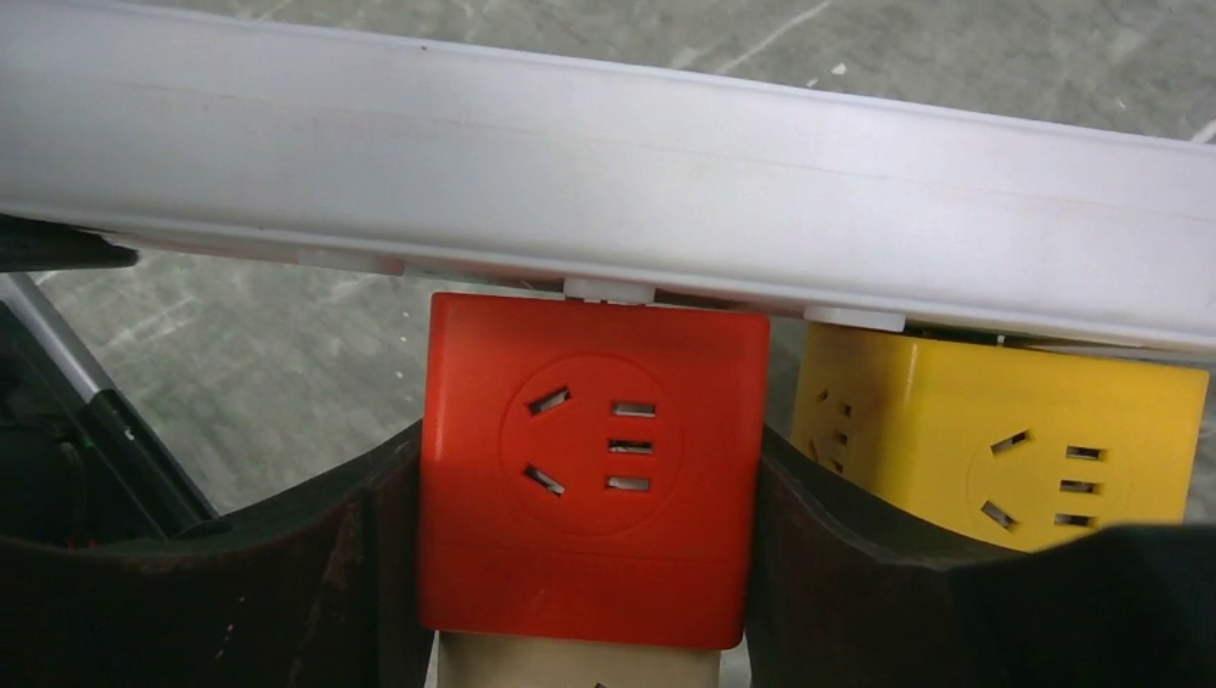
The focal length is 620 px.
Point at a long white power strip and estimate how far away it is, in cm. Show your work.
Position in the image: (293, 144)
Endpoints: (595, 280), (620, 64)
Size in the image = √((620 − 595)² + (280 − 64)²) = 217 px
Actual size ≈ 2.9 cm
Depth = focal length × actual size / size in the image = 620 × 2.9 / 217 = 8.3 cm
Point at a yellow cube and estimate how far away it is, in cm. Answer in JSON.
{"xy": [1027, 445], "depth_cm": 10.8}
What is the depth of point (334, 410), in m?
0.274
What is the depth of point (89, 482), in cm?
29.4
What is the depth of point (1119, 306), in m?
0.083
